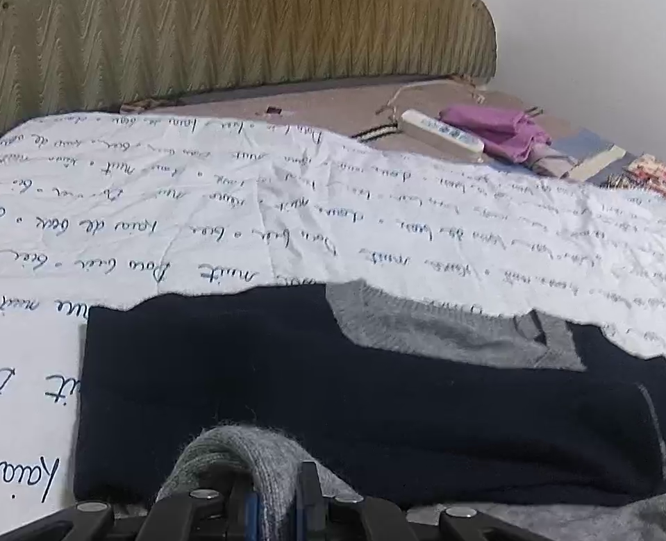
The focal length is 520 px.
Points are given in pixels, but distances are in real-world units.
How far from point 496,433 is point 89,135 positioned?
0.57 meters

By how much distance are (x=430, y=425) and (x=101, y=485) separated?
17.3cm

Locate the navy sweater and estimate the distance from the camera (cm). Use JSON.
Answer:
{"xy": [359, 401], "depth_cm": 27.8}

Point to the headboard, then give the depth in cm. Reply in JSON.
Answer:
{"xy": [220, 12], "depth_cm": 93.6}

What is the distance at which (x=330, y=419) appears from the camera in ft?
0.85

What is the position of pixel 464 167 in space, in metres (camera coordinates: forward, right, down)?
(0.734, 0.192, -0.153)

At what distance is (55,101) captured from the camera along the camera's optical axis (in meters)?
0.75

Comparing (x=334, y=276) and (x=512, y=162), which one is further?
(x=512, y=162)

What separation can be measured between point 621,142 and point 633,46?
0.42 meters

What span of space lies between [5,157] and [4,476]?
435 millimetres

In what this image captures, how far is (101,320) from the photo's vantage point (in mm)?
291

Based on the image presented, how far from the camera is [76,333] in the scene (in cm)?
30.1

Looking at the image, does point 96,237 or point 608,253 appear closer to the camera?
point 96,237

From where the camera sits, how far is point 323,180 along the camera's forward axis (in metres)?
0.58

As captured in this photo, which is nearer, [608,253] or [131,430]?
[131,430]

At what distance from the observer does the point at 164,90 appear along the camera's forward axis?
924 mm

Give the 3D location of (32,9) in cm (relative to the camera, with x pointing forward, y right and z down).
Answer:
(64.3, -44.8, -43.5)

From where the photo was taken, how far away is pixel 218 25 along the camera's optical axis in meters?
0.95

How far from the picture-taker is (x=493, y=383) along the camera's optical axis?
0.32 m
